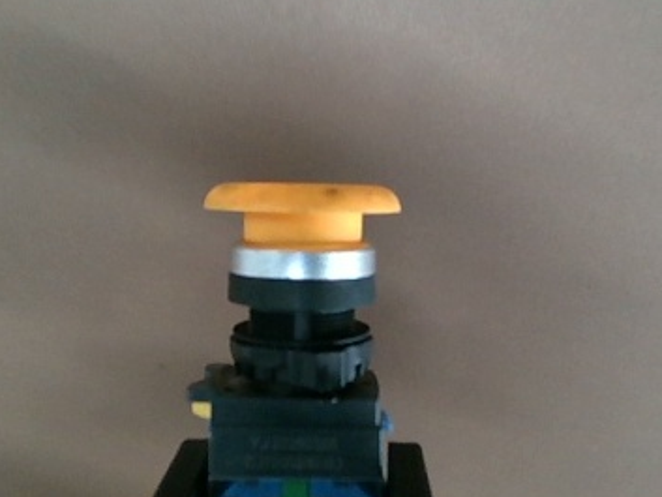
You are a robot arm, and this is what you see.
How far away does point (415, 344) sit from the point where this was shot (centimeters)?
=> Around 23.6cm.
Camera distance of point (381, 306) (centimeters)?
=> Estimated at 23.2cm.
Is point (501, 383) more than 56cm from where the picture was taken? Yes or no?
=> No
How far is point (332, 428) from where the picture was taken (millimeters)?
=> Close to 138mm.
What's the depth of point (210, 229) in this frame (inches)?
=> 8.8in or so.
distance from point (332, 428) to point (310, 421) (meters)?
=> Best guess: 0.004m.
